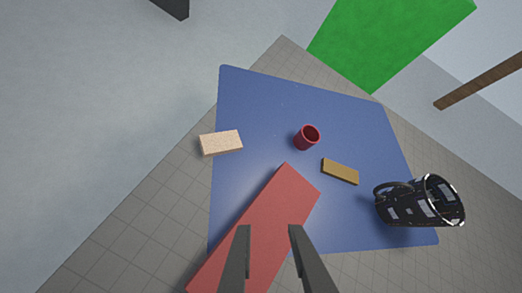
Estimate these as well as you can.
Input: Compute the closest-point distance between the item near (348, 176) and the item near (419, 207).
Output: roughly 3 centimeters
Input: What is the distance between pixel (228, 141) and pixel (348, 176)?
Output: roughly 28 centimeters
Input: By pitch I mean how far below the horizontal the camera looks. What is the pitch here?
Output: roughly 56°
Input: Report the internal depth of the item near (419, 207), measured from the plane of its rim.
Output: roughly 11 centimeters
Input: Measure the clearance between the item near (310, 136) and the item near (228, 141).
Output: roughly 13 centimeters
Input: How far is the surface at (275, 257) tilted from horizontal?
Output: roughly 0°
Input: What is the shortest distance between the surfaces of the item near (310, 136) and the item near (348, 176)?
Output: roughly 4 centimeters
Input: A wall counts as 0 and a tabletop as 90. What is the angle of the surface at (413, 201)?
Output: roughly 4°
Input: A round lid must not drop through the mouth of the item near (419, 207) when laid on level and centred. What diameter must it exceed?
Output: roughly 9 centimeters
